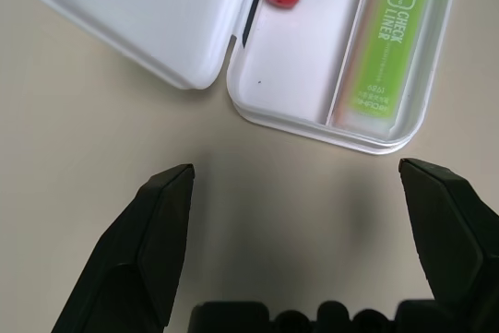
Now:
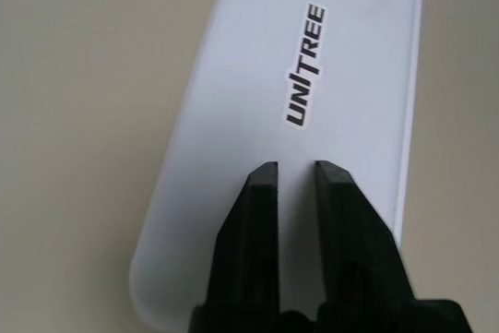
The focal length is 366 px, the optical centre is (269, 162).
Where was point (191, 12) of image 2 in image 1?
out of view
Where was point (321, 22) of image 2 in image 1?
out of view
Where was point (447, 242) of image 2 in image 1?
[488, 70]
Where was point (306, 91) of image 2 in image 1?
out of view
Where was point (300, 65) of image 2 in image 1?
out of view
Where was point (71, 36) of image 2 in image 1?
out of view
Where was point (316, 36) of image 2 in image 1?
out of view
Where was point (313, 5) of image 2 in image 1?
out of view
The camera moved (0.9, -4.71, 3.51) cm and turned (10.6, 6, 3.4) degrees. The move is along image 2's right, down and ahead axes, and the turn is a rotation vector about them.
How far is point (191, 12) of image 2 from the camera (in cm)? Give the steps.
In image 1: out of view, so can't triangulate
Estimated depth ~ 17.5 cm
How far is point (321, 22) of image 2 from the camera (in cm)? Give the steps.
In image 1: out of view, so can't triangulate
Estimated depth ~ 14.3 cm
